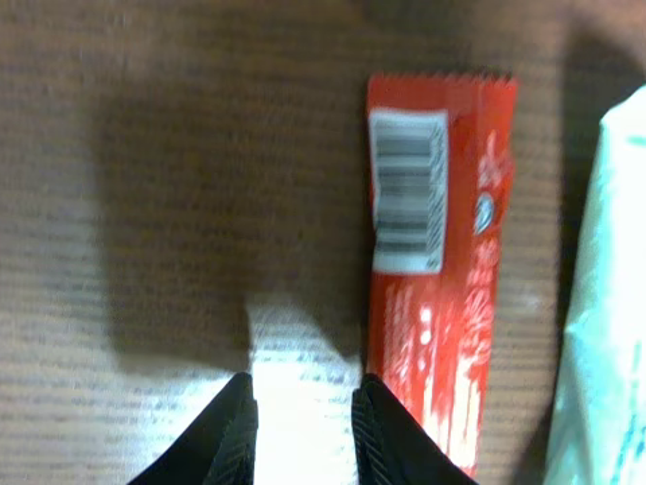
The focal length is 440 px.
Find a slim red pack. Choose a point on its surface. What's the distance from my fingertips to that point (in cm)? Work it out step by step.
Where the fingertips would meet: at (296, 397), depth ≈ 9.5 cm
Slim red pack: at (439, 115), depth ≈ 8.8 cm
Forward = object depth - fingertip depth = 8.8 - 9.5 = -0.7 cm
Right of the fingertips ≈ 2.9 cm
Down from the fingertips ≈ -5.9 cm
Total distance = √(forward² + right² + down²) = √((-0.7)² + 2.9² + (-5.9)²) = 6.6 cm
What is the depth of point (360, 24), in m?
0.087
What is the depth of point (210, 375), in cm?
10.3
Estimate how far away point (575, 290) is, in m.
0.099
